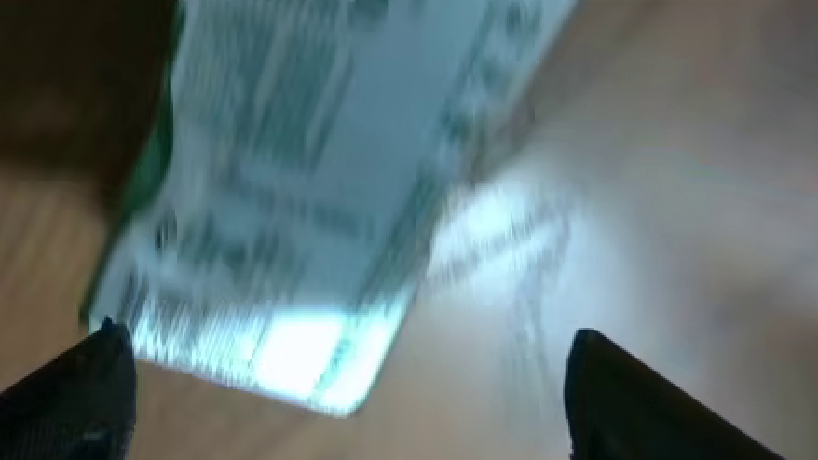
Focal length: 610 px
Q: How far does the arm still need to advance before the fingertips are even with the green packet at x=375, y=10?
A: About 12 mm.
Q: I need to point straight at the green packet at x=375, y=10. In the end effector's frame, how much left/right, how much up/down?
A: 4 mm to the right; 55 mm up.
